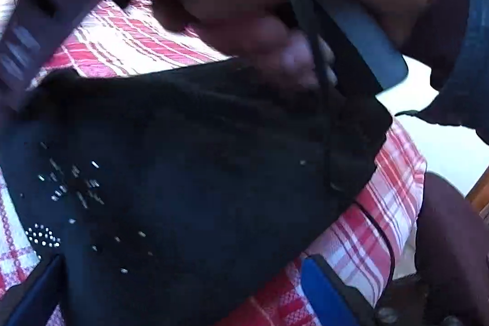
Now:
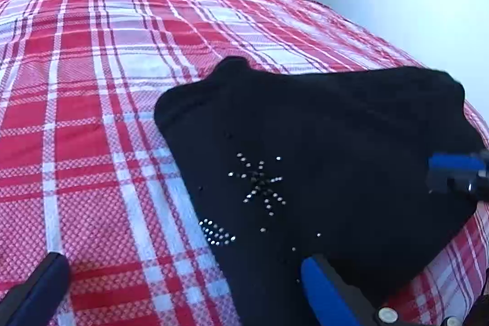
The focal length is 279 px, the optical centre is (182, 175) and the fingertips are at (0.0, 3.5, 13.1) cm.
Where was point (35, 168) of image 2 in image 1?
out of view
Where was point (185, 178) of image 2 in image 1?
[9, 187]
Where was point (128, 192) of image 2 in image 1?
out of view
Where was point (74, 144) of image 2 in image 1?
out of view
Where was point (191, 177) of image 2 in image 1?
[14, 185]
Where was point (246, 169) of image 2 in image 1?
[57, 174]
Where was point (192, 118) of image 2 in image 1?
[23, 132]
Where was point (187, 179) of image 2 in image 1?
[10, 188]
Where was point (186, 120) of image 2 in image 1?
[17, 134]
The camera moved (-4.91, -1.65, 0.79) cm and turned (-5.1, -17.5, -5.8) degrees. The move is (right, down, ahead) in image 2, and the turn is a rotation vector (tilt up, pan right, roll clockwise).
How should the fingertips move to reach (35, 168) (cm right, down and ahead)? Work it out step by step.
Same point in image 1: out of view, so can't triangulate
Estimated depth ~ 14.3 cm
Right of the camera ~ -8.4 cm
Down from the camera ~ -0.4 cm
From the fingertips = (right, down, depth) - fingertips = (-8.4, -0.4, 14.3) - (0.0, 3.5, 13.1) = (-8.4, -3.9, 1.2) cm
Is that point where the fingertips would close? no
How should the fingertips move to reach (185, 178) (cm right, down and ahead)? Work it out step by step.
Same point in image 1: (9, 187)
Lens distortion: too large to triangulate
Estimated depth ~ 14.5 cm
Right of the camera = (x - centre x) * depth / focal length = (185 - 182) * 14.5 / 279 = 0.2 cm
Down from the camera = (y - centre y) * depth / focal length = (178 - 175) * 14.5 / 279 = 0.2 cm
From the fingertips = (right, down, depth) - fingertips = (0.2, 0.2, 14.5) - (0.0, 3.5, 13.1) = (0.2, -3.3, 1.4) cm
Is that point where the fingertips would close? no
